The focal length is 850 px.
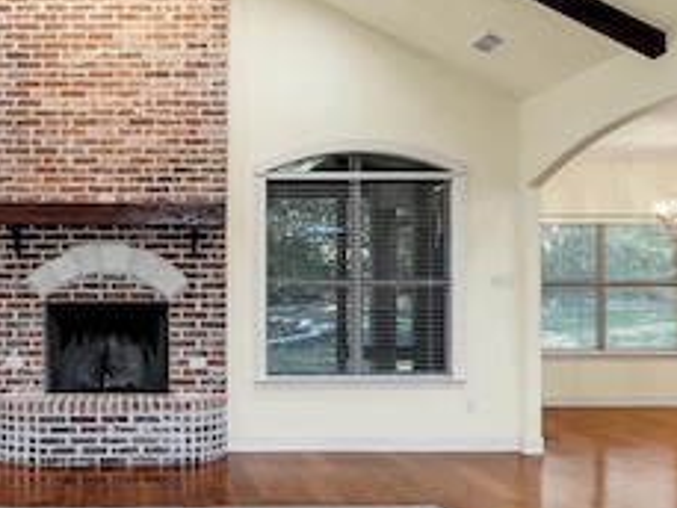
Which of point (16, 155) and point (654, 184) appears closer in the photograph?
point (16, 155)

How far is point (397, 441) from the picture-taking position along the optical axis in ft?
21.9

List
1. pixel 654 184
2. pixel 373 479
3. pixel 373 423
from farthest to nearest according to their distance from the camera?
pixel 654 184 > pixel 373 423 > pixel 373 479

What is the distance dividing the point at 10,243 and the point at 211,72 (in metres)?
2.02

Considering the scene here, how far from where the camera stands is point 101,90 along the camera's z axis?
636cm

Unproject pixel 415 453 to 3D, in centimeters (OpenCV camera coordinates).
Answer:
(53, 151, 658)

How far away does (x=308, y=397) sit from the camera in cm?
657

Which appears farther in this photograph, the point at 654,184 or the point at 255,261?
the point at 654,184

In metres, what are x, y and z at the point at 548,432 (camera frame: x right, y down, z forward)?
(1.73, 1.55, 7.74)

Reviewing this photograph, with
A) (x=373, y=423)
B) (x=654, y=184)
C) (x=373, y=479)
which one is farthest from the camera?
(x=654, y=184)

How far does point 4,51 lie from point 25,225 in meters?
1.36

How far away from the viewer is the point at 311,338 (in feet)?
22.1

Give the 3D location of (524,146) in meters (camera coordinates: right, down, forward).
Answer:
(1.35, -0.81, 6.96)

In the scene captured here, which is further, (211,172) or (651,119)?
(651,119)

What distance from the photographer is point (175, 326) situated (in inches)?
250

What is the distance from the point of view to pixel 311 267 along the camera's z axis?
267 inches

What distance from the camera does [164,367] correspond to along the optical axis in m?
6.36

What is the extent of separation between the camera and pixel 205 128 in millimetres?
6505

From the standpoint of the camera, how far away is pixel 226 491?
17.0 ft

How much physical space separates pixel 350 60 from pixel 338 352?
227 cm

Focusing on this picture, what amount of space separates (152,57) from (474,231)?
2.83 m

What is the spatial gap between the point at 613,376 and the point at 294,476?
5.11m

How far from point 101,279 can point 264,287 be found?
1.25 metres
